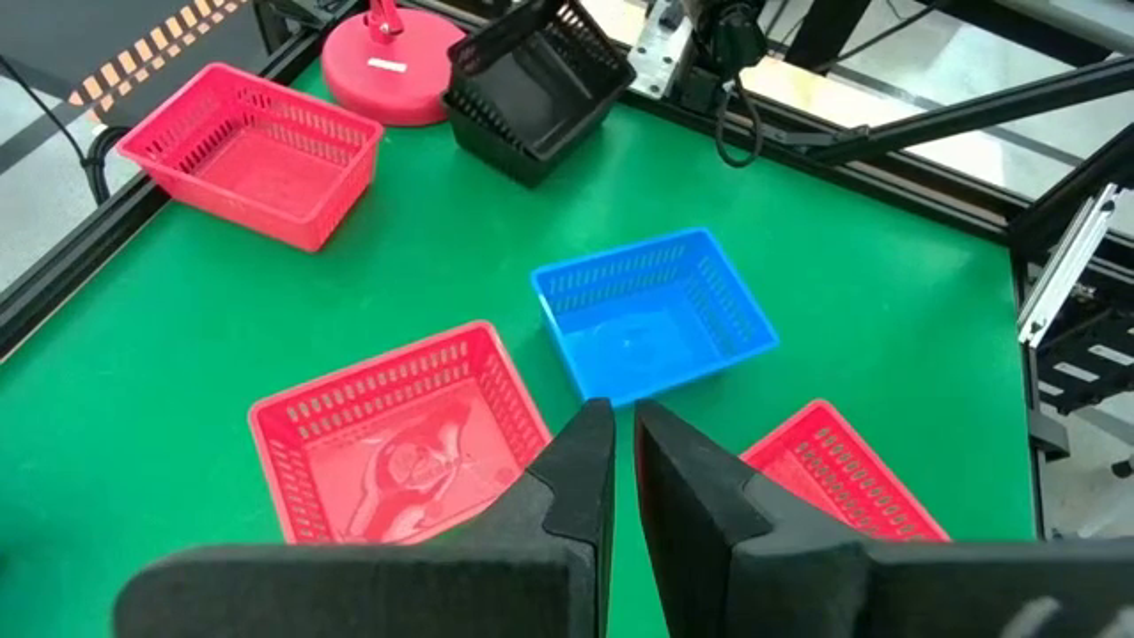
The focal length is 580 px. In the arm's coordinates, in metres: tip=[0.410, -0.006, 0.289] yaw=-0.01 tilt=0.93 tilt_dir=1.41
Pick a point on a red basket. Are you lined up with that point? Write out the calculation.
Red basket: at (399, 435)
Spot straight below the gripper: (501, 607)
Offset right in the picture: about -0.075 m
Offset up in the picture: about 0.103 m
Picture right, in the arm's axes = (cos(yaw), sin(yaw)) = (cos(-0.01), sin(-0.01)) = (1.000, -0.010)
Picture up, in the arm's axes = (-sin(yaw), cos(yaw)) = (0.010, 1.000)
Move = offset right * picture right + offset up * picture up = -0.075 * (1.000, -0.010) + 0.103 * (0.010, 1.000) = (-0.074, 0.104) m
Target = tip + move = (0.410, -0.006) + (-0.074, 0.104) = (0.336, 0.098) m
Distance to move = sqrt((-0.074)^2 + 0.104^2) = 0.128 m
Lined up (within 0.02 m)? 0.128 >= 0.02, so no
